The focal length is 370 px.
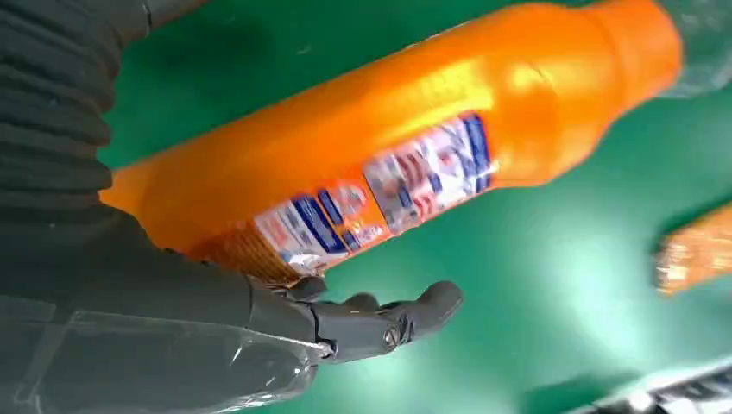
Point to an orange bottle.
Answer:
(388, 147)

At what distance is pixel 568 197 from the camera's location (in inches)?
11.21

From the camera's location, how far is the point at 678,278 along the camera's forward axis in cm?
37.7

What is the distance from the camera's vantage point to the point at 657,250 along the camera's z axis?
34.8 cm

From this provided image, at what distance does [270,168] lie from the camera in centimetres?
14.6

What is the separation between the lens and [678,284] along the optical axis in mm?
388
